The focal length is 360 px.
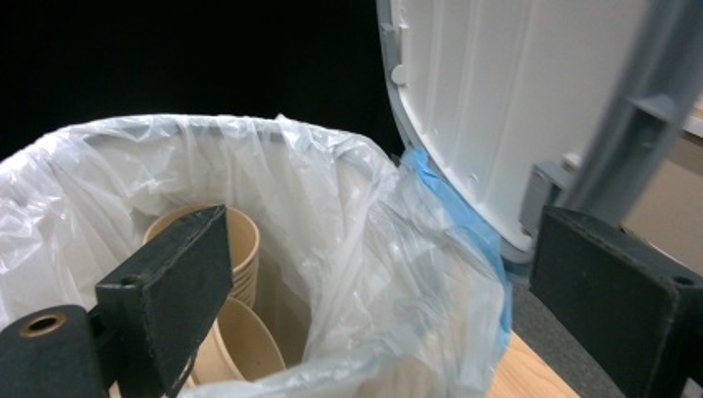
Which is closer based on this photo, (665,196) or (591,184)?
(591,184)

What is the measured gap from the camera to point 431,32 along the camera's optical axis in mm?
182

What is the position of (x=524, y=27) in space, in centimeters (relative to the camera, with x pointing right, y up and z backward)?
(5.8, 5.7, -11.9)

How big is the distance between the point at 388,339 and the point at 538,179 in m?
0.07

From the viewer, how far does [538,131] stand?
12.4 centimetres

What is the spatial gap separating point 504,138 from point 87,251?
22.6 centimetres

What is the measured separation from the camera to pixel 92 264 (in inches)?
8.16

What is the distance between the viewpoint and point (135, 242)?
0.787 ft

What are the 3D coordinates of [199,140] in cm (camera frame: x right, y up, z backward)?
(-10.1, 3.9, -24.1)

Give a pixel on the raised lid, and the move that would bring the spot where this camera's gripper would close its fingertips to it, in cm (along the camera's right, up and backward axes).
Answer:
[513,100], offset (5.2, 4.3, -2.1)

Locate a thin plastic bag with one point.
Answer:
(349, 216)

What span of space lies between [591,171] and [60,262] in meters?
0.23

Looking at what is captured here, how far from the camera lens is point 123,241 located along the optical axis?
0.23 metres

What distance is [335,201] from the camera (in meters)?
0.25

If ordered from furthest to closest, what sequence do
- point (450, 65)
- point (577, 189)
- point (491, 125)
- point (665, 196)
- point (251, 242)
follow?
point (665, 196) → point (251, 242) → point (450, 65) → point (491, 125) → point (577, 189)

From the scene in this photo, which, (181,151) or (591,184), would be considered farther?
(181,151)

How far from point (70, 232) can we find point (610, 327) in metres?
0.23

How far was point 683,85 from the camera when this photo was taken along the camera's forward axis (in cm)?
7.0

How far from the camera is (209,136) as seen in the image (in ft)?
0.79
